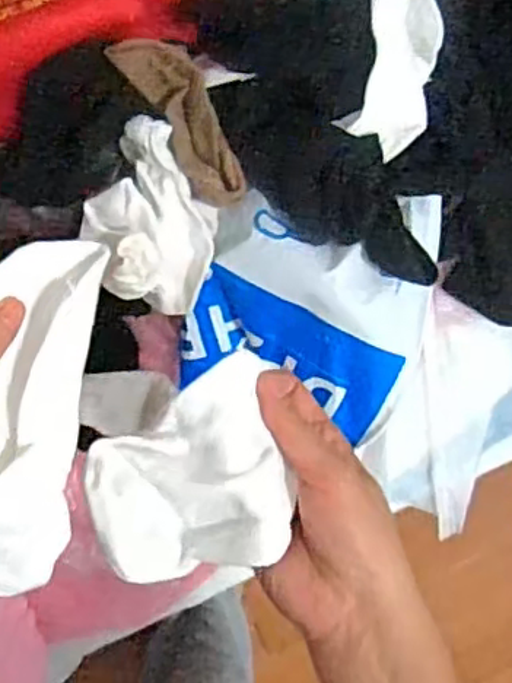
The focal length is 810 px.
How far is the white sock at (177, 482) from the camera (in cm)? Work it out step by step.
Edge pixels: (229, 355), (266, 567)
Actual size ≈ 9.7 cm
Size in the image = √((266 - 229)² + (567 - 355)²) = 215 px
Depth = focal length · actual size / size in the image = 810 · 9.7 / 215 = 36.5 cm
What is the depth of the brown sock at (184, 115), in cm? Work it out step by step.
Edge pixels: (136, 39), (238, 201)
Actual size ≈ 12.5 cm
Size in the image = √((238 - 136)² + (201 - 39)²) = 191 px
Depth = focal length · actual size / size in the image = 810 · 12.5 / 191 = 53.0 cm
